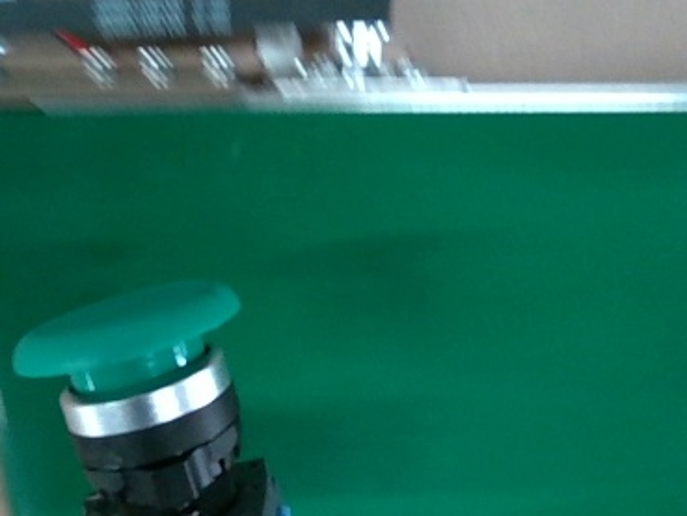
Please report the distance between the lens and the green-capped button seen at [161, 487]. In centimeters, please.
Around 10.7 centimeters.
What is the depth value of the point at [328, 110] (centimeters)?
It's about 17.7 centimeters away.
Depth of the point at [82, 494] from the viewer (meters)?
It's 0.204 meters away.
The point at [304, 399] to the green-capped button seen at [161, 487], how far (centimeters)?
It's about 9.7 centimeters.
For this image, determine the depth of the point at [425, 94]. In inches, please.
Somewhere near 7.1 inches.
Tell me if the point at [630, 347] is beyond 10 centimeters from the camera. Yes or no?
yes
